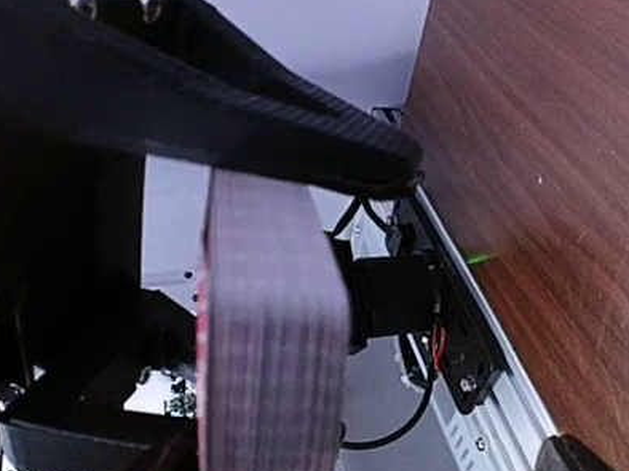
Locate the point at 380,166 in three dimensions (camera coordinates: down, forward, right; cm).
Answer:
(-1.1, 8.4, 1.0)

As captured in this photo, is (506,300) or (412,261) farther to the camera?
(412,261)

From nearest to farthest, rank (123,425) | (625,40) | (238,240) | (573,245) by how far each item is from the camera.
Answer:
(238,240) < (123,425) < (625,40) < (573,245)

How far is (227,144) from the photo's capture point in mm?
78

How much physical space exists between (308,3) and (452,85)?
6.53 inches

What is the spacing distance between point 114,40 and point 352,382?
0.64 metres

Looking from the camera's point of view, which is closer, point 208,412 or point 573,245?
point 208,412

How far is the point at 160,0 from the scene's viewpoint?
105mm

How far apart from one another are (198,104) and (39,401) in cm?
8.2

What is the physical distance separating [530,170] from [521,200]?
2.1 centimetres

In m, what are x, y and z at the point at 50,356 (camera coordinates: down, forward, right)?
(0.030, 0.118, -0.063)

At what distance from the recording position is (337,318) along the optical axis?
7.1 cm

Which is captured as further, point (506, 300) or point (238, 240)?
point (506, 300)

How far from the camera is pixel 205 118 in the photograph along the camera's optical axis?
0.08 meters

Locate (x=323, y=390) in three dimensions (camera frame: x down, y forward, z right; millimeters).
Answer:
(21, 73, 1)

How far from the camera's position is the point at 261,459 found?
0.07 meters

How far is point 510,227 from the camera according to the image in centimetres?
32.9

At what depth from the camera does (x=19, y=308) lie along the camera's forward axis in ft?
0.34

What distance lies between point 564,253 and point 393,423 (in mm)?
328

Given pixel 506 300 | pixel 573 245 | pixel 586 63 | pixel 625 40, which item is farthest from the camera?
pixel 506 300

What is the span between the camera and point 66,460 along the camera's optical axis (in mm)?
108

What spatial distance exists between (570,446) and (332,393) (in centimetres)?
4.8

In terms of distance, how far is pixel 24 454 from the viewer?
11.1 centimetres
